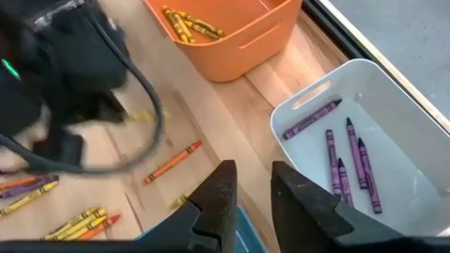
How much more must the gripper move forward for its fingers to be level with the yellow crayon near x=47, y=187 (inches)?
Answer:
10.4 in
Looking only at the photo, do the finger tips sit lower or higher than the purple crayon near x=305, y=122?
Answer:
lower
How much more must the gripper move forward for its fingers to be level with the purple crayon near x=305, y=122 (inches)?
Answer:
10.8 in
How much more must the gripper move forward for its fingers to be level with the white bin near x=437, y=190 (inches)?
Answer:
7.9 in
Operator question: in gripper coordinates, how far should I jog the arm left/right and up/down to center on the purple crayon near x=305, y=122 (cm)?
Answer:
right: 8.6 cm; down: 7.9 cm
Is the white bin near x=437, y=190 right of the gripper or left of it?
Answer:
right
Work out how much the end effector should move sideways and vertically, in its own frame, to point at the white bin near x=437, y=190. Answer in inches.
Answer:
right: 8.9 in; down: 5.3 in
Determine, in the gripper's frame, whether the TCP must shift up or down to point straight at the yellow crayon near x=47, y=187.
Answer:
down
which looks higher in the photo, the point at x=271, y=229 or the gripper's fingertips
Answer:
the gripper's fingertips
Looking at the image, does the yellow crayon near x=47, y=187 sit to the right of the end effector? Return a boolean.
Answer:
false
